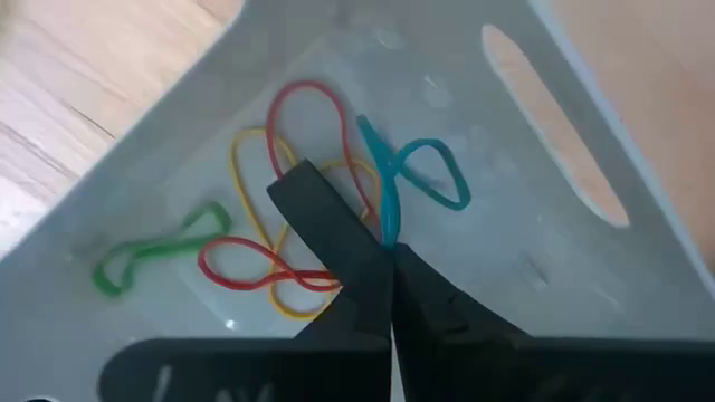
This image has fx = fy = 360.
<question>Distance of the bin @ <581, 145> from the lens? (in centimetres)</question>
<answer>roughly 13.9 centimetres</answer>
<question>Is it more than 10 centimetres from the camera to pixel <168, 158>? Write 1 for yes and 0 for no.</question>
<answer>1</answer>
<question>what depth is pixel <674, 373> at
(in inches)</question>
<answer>roughly 1.3 inches</answer>
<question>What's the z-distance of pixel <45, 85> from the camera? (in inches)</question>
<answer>roughly 6.0 inches</answer>
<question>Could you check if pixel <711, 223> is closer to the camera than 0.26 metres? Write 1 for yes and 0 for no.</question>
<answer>1</answer>
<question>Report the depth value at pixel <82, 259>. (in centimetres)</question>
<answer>roughly 17.3 centimetres</answer>
